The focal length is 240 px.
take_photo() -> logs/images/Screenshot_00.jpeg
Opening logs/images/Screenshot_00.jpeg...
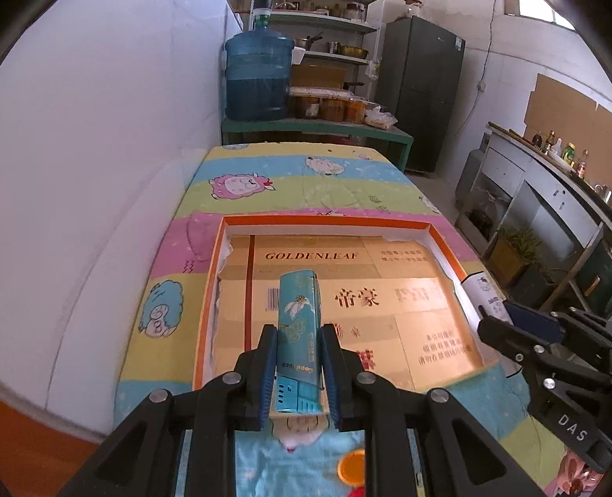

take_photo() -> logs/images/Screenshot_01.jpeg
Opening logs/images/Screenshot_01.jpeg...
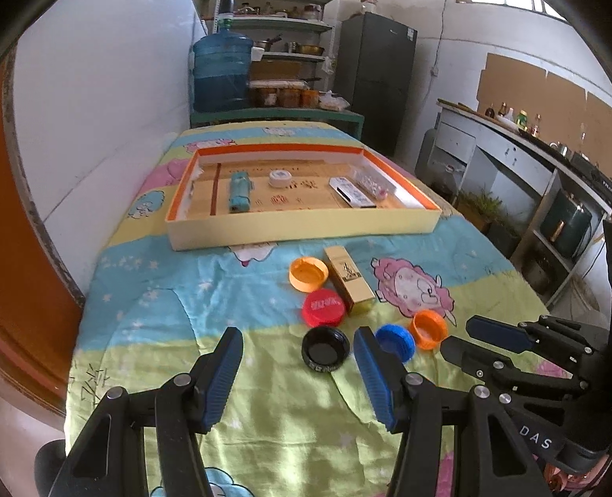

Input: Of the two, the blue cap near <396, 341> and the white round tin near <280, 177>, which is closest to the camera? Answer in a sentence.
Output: Between the white round tin near <280, 177> and the blue cap near <396, 341>, the nearer to the camera turns out to be the blue cap.
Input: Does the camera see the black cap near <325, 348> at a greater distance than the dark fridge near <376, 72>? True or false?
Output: False
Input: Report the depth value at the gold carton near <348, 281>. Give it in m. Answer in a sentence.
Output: Along the camera's viewing axis, the gold carton near <348, 281> is 0.177 metres out.
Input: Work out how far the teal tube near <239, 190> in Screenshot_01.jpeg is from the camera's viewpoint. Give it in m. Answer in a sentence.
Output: The teal tube near <239, 190> in Screenshot_01.jpeg is at a depth of 0.269 metres.
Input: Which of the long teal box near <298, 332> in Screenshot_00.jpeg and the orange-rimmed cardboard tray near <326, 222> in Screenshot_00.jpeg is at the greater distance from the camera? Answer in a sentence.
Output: In terms of distance to the camera, between the long teal box near <298, 332> in Screenshot_00.jpeg and the orange-rimmed cardboard tray near <326, 222> in Screenshot_00.jpeg the larger belongs to the orange-rimmed cardboard tray.
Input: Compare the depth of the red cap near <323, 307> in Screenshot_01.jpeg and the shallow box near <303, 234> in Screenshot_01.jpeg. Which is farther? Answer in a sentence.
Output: Of the pair the red cap near <323, 307> in Screenshot_01.jpeg and the shallow box near <303, 234> in Screenshot_01.jpeg, the one farther out is the shallow box.
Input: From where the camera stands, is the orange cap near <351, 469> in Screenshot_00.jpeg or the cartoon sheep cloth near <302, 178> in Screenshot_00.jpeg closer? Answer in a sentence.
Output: Comparing how far the orange cap near <351, 469> in Screenshot_00.jpeg and the cartoon sheep cloth near <302, 178> in Screenshot_00.jpeg are from the camera, the nearer is the orange cap.
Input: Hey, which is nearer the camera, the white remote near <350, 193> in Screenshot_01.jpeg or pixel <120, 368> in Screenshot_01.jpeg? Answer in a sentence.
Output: Weighing the white remote near <350, 193> in Screenshot_01.jpeg against pixel <120, 368> in Screenshot_01.jpeg for camera distance, the nearer is pixel <120, 368> in Screenshot_01.jpeg.
